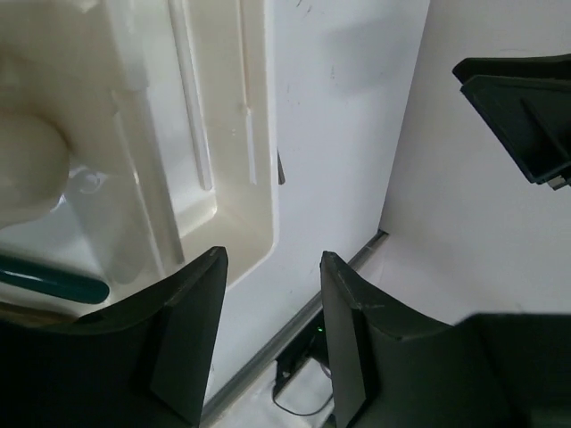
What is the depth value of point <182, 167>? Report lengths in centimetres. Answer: About 23.9 cm from the camera.
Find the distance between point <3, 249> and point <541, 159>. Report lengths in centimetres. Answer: Somewhere around 31.5 cm.
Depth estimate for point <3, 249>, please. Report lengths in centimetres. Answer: Looks like 16.9 cm.
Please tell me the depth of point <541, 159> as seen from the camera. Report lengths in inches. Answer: About 8.9 in from the camera.
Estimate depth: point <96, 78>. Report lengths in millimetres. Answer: Approximately 107 mm.
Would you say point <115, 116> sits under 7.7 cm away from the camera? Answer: no
